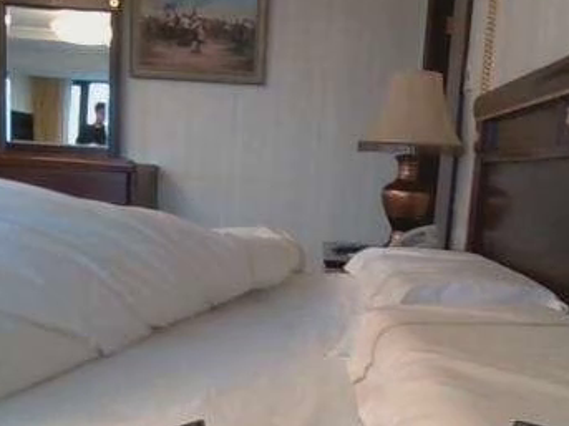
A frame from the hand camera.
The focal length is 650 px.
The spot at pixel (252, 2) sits 3.96 m from the camera.
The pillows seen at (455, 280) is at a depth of 1.42 m.
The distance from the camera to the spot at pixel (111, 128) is 4.01 m.
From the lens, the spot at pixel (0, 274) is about 0.90 m away.
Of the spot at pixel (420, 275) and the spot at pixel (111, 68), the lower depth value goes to the spot at pixel (420, 275).
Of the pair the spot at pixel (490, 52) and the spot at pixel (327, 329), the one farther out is the spot at pixel (490, 52).
